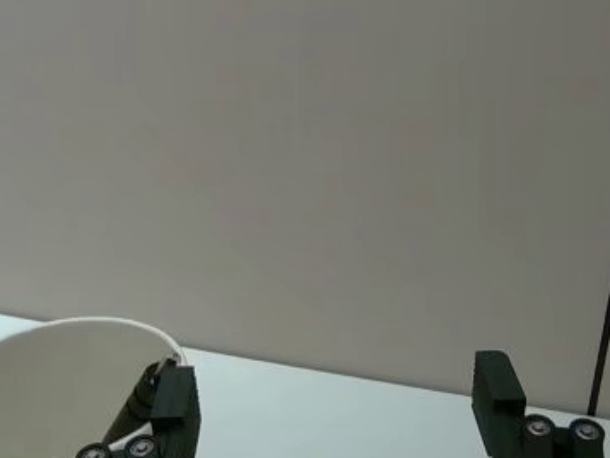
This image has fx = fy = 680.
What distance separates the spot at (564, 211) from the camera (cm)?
36
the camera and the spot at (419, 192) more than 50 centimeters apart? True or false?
False.
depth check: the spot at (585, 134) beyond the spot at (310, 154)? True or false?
False.
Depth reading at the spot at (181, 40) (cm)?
38
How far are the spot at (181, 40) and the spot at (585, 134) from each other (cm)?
23
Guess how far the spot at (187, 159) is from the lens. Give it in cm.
42
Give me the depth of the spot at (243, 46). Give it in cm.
38
